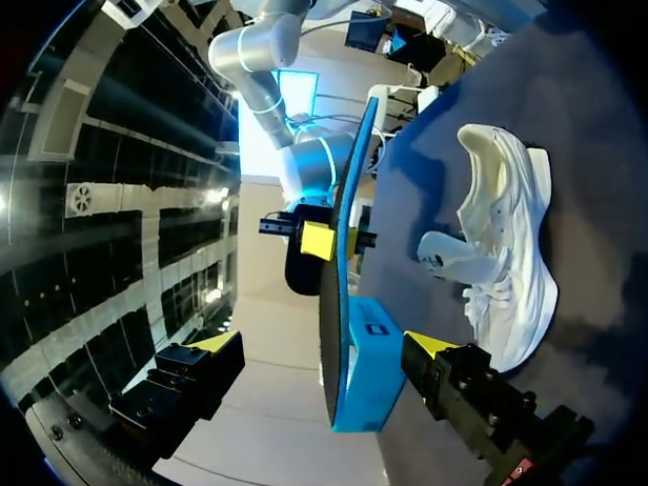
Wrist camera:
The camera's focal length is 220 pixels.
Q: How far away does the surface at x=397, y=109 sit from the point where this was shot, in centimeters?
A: 173.5 cm
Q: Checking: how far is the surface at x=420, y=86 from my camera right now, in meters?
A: 1.465 m
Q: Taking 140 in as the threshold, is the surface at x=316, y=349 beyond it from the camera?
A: No
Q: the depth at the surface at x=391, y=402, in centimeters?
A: 43.8 cm
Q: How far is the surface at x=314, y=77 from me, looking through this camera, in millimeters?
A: 1409 mm
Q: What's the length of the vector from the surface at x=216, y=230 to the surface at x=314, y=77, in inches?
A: 240.9 in
